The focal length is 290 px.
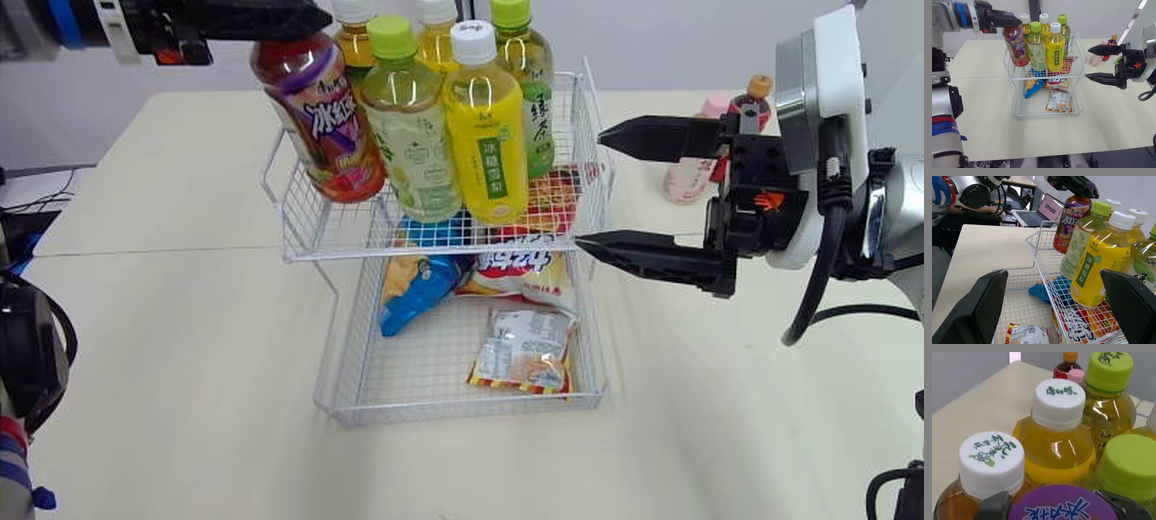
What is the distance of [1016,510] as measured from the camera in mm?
77

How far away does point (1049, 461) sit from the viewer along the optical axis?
0.579ft

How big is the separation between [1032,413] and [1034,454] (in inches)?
1.04

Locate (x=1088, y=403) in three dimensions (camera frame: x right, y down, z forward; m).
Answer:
(0.033, -0.024, 0.222)

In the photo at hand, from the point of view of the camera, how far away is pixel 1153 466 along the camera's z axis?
135mm

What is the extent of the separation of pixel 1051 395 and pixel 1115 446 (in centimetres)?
5.2

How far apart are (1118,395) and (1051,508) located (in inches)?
6.51

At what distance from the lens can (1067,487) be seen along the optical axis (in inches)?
3.31

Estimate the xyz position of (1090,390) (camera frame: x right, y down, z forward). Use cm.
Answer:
(3.4, -3.3, 21.9)

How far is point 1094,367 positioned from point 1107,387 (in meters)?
0.017

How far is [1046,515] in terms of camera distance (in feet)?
0.242

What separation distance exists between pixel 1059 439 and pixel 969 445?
68 mm

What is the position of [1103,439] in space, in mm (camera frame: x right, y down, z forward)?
(46, 3, 224)

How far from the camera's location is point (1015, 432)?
0.667 feet

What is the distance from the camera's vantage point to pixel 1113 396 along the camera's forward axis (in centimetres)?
21.9

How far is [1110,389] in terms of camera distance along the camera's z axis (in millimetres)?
213

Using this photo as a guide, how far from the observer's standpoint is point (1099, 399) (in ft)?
0.722
